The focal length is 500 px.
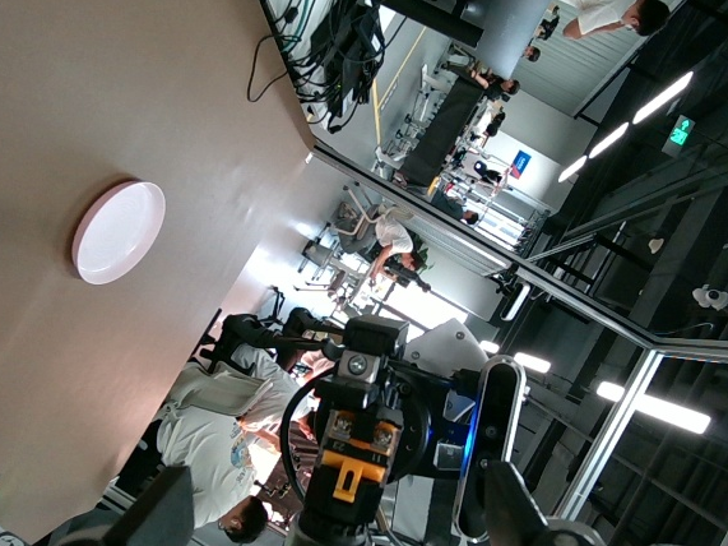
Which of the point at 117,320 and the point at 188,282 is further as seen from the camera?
the point at 188,282

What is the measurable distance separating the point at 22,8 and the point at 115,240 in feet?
1.27

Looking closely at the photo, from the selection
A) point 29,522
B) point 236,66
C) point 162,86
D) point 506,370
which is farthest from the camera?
point 29,522

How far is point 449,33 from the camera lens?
3.372ft

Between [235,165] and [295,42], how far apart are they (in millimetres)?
283

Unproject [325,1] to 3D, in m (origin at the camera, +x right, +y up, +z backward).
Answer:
(-0.079, 0.566, -1.043)

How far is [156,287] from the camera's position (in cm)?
105.3

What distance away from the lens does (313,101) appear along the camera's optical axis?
4.167 feet

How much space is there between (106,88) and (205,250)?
593 millimetres

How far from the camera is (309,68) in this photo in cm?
113.7

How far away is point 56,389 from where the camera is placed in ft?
2.94

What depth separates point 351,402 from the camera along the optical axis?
1.016ft

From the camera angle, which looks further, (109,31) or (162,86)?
(162,86)

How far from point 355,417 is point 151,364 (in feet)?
3.58

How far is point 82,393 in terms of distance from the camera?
3.260 feet

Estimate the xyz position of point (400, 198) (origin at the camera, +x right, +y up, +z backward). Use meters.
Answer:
(0.108, 0.215, -1.441)

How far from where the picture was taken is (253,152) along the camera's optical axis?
114.2 centimetres

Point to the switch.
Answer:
(351, 452)
